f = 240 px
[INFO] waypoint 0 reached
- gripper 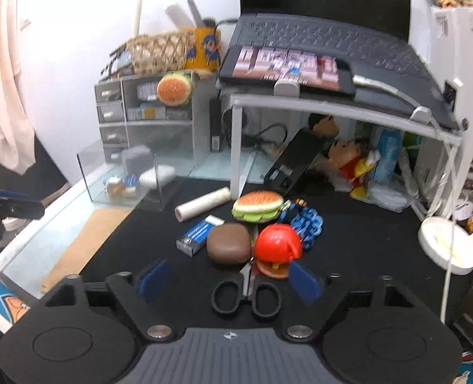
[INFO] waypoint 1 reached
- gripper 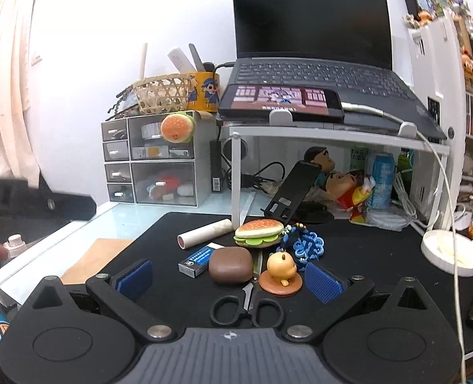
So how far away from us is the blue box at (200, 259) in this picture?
25.3 cm

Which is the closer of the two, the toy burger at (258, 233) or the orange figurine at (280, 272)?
the orange figurine

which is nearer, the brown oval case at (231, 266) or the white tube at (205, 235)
the brown oval case

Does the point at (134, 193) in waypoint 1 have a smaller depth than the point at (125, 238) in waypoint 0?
no

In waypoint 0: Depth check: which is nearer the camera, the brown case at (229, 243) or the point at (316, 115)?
the brown case at (229, 243)

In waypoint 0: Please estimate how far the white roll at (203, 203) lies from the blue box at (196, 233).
5.7 cm

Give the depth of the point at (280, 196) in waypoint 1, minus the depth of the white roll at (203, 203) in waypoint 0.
8.3 cm

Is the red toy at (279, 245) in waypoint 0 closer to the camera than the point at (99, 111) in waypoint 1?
yes

